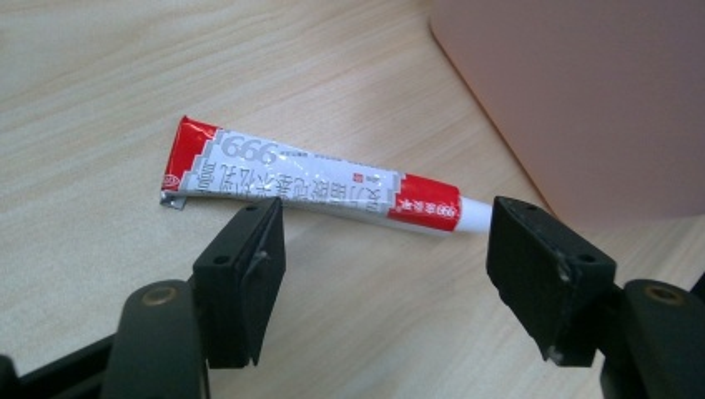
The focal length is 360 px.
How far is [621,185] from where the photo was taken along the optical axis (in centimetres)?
14.5

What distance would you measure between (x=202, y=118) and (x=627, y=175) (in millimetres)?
169

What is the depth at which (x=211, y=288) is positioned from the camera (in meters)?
0.066

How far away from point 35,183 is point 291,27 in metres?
0.117

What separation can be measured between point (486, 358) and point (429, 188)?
0.255ft

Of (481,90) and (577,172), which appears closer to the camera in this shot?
(577,172)

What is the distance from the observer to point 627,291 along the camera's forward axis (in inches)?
2.52

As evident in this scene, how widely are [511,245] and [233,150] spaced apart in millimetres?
98

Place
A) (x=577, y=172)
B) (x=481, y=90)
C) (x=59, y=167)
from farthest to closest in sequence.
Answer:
(x=481, y=90) → (x=577, y=172) → (x=59, y=167)

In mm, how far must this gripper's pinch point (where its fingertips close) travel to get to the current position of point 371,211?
28

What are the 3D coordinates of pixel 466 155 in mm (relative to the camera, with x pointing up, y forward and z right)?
(22, 178, 56)

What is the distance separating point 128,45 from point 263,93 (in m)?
0.054

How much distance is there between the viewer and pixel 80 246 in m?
0.120

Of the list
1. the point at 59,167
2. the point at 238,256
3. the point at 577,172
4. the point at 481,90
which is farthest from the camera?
the point at 481,90

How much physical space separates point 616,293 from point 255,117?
13.3 cm

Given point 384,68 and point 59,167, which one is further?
point 384,68

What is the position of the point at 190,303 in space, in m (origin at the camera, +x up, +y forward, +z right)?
(-0.018, 0.062, -0.028)

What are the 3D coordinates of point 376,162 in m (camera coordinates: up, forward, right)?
(0.017, 0.162, 0.011)

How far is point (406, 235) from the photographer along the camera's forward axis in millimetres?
158

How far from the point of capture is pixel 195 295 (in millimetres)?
67

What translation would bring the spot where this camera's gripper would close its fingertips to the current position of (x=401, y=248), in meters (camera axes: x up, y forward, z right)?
(-0.013, 0.042, 0.011)

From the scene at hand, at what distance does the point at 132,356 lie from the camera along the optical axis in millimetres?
51

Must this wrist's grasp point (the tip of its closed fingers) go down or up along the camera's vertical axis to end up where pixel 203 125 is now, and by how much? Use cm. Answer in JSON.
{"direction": "up", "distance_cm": 3.5}

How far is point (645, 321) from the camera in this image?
0.057 m

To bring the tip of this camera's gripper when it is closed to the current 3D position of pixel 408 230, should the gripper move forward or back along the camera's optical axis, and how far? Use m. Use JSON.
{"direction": "forward", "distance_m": 0.039}

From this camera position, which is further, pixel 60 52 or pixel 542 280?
pixel 60 52

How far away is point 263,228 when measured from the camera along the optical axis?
8.4cm
